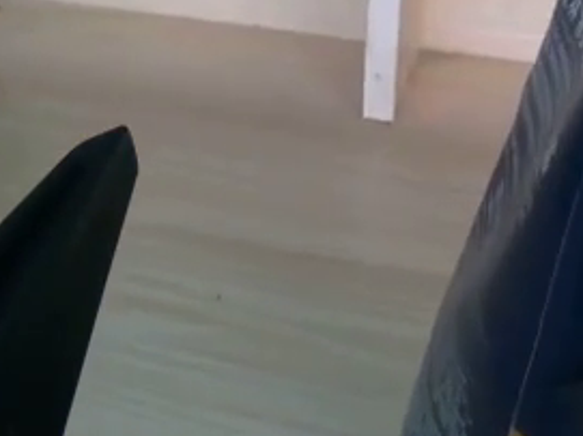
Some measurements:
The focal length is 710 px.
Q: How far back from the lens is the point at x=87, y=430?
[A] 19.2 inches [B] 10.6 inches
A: B
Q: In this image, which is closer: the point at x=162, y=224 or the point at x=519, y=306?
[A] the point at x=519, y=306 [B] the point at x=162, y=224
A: A
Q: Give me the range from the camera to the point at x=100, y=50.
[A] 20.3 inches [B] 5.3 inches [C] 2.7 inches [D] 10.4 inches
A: A
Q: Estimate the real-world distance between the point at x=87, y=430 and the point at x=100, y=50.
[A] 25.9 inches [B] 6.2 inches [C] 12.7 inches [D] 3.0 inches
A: C
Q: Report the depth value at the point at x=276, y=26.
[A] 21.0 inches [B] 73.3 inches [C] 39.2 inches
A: A
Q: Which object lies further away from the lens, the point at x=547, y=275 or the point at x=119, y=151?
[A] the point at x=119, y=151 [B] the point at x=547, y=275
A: A
